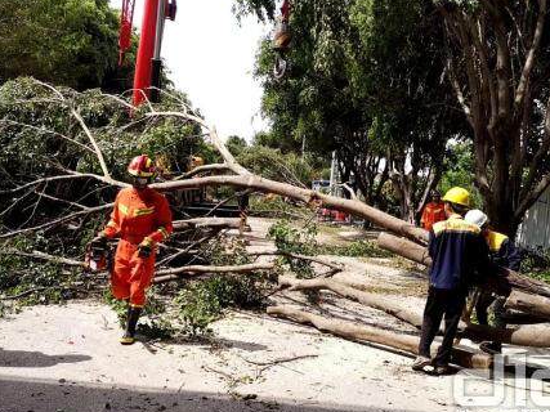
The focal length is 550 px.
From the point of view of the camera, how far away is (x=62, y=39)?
64.1 ft

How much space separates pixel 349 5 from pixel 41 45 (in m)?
12.1

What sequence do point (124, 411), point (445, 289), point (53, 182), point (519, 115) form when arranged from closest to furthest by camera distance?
1. point (124, 411)
2. point (445, 289)
3. point (53, 182)
4. point (519, 115)

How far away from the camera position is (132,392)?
12.8ft

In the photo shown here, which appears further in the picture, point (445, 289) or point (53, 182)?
point (53, 182)

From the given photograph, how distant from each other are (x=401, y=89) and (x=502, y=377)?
871cm

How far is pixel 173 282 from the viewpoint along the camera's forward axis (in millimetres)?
7102

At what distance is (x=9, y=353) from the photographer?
452 centimetres

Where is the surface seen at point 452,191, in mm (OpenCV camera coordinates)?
(1585, -132, 4916)

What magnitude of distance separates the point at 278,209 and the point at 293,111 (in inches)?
367

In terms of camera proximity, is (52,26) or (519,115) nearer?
(519,115)

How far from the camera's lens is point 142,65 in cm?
1025

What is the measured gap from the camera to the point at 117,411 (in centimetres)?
356

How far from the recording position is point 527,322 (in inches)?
196

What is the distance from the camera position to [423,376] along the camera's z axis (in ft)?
15.5

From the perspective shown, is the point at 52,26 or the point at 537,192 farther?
the point at 52,26

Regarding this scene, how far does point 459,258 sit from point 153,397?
8.76 ft

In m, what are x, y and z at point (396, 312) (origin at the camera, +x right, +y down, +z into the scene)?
(1.21, 1.06, 5.49)

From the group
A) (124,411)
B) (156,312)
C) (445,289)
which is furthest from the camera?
(156,312)

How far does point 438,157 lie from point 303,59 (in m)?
6.19

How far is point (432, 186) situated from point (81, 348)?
15543 millimetres

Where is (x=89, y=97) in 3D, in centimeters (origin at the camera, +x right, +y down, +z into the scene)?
(-281, -165, 838)

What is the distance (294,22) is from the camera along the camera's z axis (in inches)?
474
